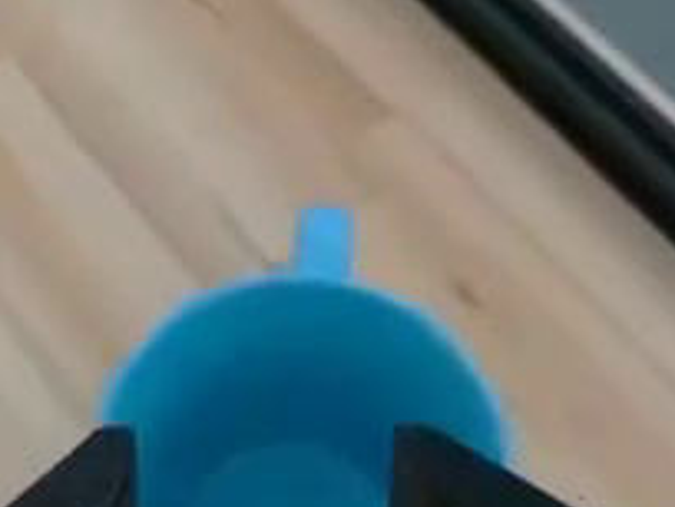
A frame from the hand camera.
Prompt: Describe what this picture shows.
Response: A blue mug with its handle pointing away sits on a light wooden surface between two dark gripper fingers, with a black-edged object in the upper right corner.

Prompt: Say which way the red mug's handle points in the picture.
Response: The mug is blue, not red, and its handle points toward the top of the picture.

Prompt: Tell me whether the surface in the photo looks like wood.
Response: Yes, it does.

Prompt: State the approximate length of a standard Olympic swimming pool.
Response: 50 metres

Prompt: which one is more distant the blue mug at (279, 492) or the spot at pixel (402, 309)
Response: blue mug at (279, 492)

Prompt: Which one is closer to the lens, the spot at pixel (335, 309) or the spot at pixel (567, 164), in this image?
Response: spot at pixel (335, 309)

Prompt: Calculate the distance from the blue mug at (279, 492) to the spot at pixel (269, 323). Use mm. No need to be exact.
Response: 77

